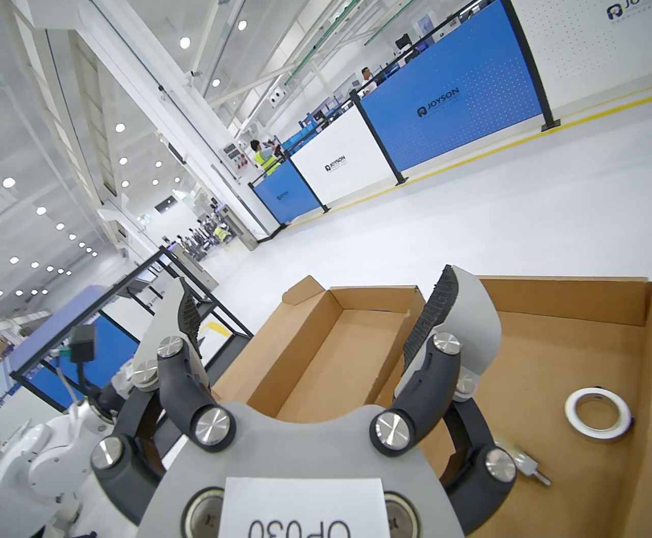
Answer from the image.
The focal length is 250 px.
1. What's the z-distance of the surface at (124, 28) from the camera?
9.2 feet from the camera.
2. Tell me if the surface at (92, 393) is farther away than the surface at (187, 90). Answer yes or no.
no
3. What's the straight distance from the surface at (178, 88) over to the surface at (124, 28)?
roughly 2.9 feet
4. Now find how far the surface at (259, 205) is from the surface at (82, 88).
My estimate is 10.6 feet.
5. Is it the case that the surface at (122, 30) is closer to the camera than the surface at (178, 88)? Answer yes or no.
yes
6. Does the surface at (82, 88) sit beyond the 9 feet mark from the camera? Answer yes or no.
yes
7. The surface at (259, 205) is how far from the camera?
Depth: 14.5 feet.
